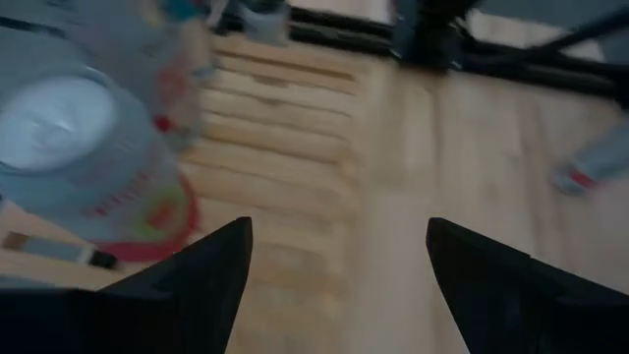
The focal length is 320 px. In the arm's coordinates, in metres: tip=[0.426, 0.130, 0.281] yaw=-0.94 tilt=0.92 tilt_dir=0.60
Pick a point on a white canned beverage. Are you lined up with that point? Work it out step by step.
White canned beverage: pixel (90, 175)
Going straight down, the gripper lands at: (325, 304)
Gap right in the image ≈ -0.098 m
Gap up in the image ≈ 0.025 m
Image right, in the arm's axes = (cos(yaw), sin(yaw)) = (cos(-0.94), sin(-0.94)) = (0.590, -0.808)
Image up, in the arm's axes = (-sin(yaw), cos(yaw)) = (0.808, 0.590)
Move = gap right × image right + gap up × image up = -0.098 × (0.590, -0.808) + 0.025 × (0.808, 0.590) = (-0.038, 0.094) m
Goal = tip + move = (0.426, 0.130) + (-0.038, 0.094) = (0.388, 0.224) m
Distance to move = √((-0.038)² + 0.094²) = 0.101 m
Lined up (within 0.02 m)? 0.101 ≥ 0.02, so no
